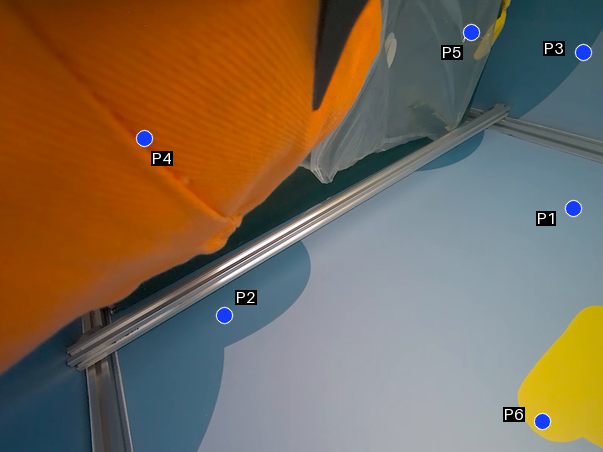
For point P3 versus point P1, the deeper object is point P3.
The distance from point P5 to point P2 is 32.9 inches.
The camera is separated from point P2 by 18.3 inches.
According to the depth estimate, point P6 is 12.5 inches from the camera.
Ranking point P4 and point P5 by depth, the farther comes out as point P5.
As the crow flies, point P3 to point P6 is 31.9 inches.
